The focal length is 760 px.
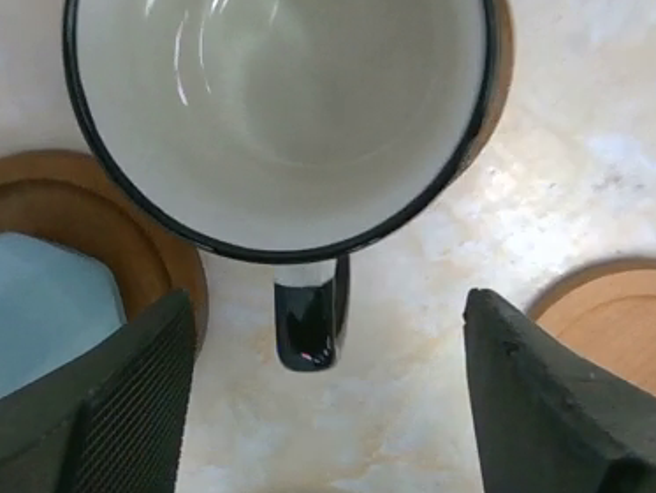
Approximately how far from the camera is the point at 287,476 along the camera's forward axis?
0.29 m

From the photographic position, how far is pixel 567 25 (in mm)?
242

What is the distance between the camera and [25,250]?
230 millimetres

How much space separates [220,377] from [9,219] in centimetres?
9.4

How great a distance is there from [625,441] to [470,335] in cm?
6.3

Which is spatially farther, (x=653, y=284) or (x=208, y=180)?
(x=653, y=284)

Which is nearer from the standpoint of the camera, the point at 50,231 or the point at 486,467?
the point at 486,467

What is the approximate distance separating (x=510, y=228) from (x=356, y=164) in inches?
4.69

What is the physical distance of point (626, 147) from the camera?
9.86 inches

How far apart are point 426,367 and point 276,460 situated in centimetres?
6.8

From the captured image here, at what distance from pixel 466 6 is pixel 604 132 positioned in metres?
0.12

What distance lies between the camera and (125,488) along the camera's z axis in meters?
0.10

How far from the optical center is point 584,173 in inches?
10.00

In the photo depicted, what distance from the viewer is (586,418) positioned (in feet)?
0.28

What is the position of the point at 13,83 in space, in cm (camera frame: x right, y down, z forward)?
(-11.0, -5.7, 26.3)

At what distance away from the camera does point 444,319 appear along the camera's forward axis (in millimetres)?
271

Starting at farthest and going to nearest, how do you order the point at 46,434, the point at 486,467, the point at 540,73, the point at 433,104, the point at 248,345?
the point at 248,345
the point at 540,73
the point at 433,104
the point at 486,467
the point at 46,434

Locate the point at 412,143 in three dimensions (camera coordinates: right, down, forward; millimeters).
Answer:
(17, -21, 154)

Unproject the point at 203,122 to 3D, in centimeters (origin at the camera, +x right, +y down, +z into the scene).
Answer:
(-2.6, -2.6, 15.8)

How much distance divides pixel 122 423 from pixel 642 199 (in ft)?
0.69

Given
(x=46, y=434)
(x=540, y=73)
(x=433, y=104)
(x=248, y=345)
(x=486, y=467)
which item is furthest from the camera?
(x=248, y=345)

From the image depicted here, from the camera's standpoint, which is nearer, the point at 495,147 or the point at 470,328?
the point at 470,328

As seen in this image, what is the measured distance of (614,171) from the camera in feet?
0.83
